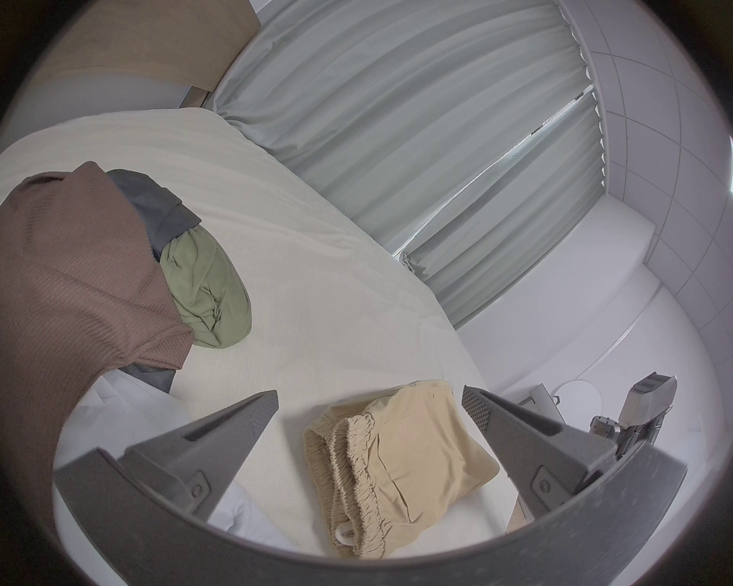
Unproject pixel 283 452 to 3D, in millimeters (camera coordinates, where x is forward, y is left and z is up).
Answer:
(149, 80, -152)

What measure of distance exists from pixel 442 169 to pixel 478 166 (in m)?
0.266

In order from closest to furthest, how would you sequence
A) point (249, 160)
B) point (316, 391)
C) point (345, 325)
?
point (316, 391) < point (345, 325) < point (249, 160)

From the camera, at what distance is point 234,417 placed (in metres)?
0.055

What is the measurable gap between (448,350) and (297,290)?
755 mm

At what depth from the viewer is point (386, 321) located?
52.6cm

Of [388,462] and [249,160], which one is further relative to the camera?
[249,160]

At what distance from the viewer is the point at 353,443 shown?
13.9cm

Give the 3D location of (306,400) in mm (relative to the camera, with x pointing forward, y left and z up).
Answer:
(210, 71, -126)

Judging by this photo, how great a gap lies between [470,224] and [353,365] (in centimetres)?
140.0

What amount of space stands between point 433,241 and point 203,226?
4.623 feet

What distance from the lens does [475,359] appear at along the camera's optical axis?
1.987 m

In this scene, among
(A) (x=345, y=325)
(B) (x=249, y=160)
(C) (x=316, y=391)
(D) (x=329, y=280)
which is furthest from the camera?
(B) (x=249, y=160)

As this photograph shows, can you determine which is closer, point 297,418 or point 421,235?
point 297,418

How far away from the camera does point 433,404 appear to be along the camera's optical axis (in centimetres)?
37.1

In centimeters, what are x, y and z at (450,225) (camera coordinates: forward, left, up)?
(133.3, -61.4, 49.7)

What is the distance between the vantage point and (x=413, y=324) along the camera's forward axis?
0.682 metres

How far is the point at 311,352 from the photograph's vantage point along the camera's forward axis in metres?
0.265

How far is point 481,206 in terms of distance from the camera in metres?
1.215

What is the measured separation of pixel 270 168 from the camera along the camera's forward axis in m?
0.663

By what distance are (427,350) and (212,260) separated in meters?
0.619

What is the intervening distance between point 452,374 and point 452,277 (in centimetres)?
120.1

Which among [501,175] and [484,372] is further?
[484,372]
